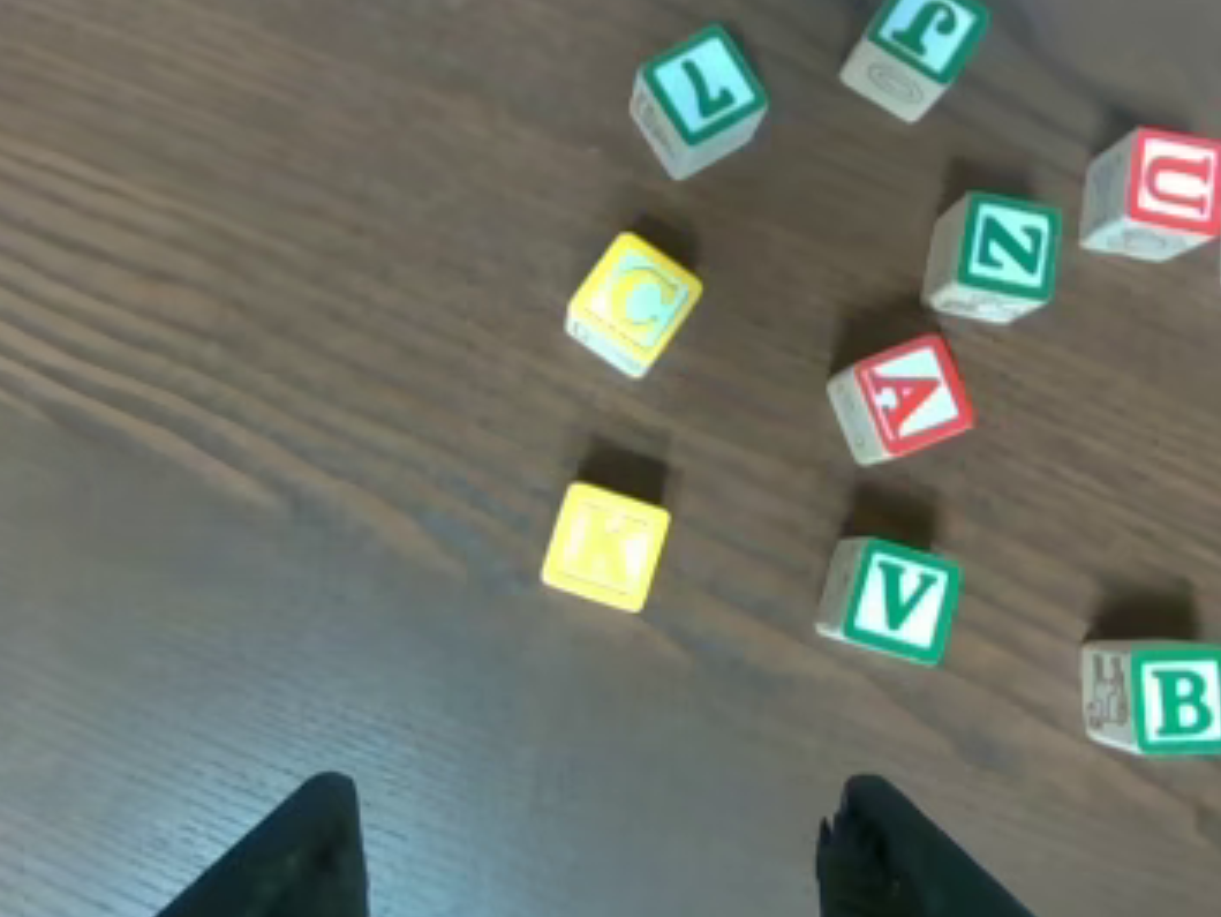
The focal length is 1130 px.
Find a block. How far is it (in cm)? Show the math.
Pixel: (696, 91)
Edges: (643, 135), (753, 69)
Size in the image = √((753 − 643)² + (135 − 69)²) = 128 px
Real size ≈ 3.8 cm
Distance from the camera = focal length × real size ÷ size in the image = 1130 × 3.8 ÷ 128 = 33.5 cm
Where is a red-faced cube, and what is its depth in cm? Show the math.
Pixel: (897, 392)
Edges: (843, 424), (959, 378)
Size in the image = √((959 − 843)² + (424 − 378)²) = 125 px
Real size ≈ 3.6 cm
Distance from the camera = focal length × real size ÷ size in the image = 1130 × 3.6 ÷ 125 = 32.5 cm
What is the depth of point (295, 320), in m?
0.35
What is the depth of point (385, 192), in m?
0.36
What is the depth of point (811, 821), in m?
0.34
